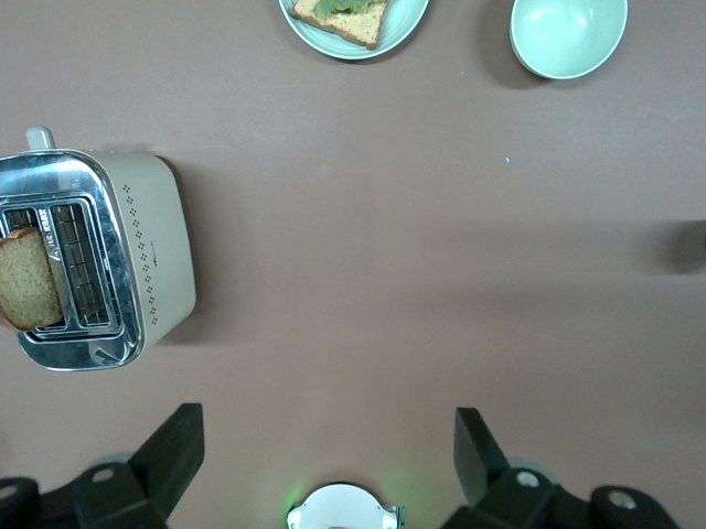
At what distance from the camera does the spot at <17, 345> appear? 0.685 m
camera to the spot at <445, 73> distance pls 0.570 m
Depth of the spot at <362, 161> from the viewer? 0.600 m
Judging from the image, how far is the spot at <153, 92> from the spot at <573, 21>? 0.561 m
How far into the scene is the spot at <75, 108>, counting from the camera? 0.596 m
